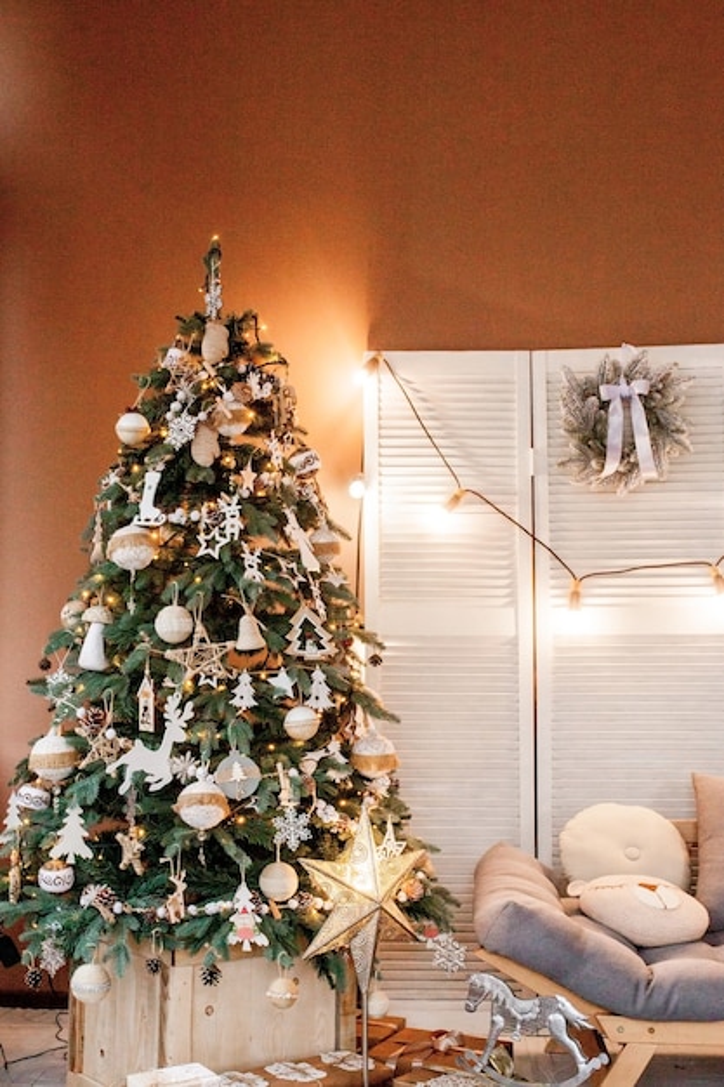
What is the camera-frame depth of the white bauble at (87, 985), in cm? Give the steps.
Edges: (90, 962), (90, 1004)
Actual size across the line of sight ≈ 10.2 cm
Size in pixels = 1004 - 962 = 42 px
Focal length ≈ 1140 px
Distance from the camera = focal length × actual size / size in pixels = 1140 × 10.2 / 42 = 276.9 cm
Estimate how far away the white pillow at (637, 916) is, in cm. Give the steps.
Edges: (580, 910), (707, 910)
Actual size across the line of sight ≈ 34.7 cm
Size in pixels = 707 - 580 = 127 px
Distance from the camera = focal length × actual size / size in pixels = 1140 × 34.7 / 127 = 311.5 cm
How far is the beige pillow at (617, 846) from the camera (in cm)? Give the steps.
Edges: (558, 843), (688, 852)
Actual size across the line of sight ≈ 39.3 cm
Size in pixels = √((688 - 558)² + (852 - 843)²) = 130 px
Distance from the camera = focal length × actual size / size in pixels = 1140 × 39.3 / 130 = 344.6 cm
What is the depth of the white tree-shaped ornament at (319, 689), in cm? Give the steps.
Edges: (319, 666), (312, 709)
Actual size across the line of sight ≈ 11.1 cm
Size in pixels = √((319 - 312)² + (709 - 666)²) = 44 px
Distance from the camera = focal length × actual size / size in pixels = 1140 × 11.1 / 44 = 287.6 cm
